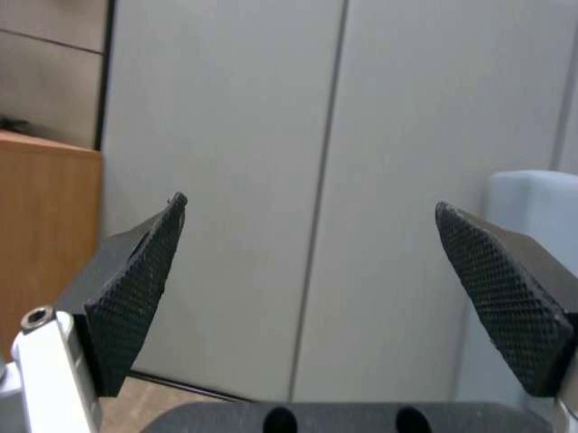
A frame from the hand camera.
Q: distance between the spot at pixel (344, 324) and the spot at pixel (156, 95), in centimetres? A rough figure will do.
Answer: That's roughly 63 centimetres.
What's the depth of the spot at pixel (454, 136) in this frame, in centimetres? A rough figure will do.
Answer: Its depth is about 69 centimetres.
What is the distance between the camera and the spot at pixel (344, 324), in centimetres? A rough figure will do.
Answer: It's roughly 74 centimetres from the lens.
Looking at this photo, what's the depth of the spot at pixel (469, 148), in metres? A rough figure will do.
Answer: That's 0.69 metres.
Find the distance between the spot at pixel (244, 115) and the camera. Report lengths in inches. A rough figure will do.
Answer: I'd estimate 28 inches.
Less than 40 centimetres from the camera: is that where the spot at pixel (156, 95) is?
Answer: No
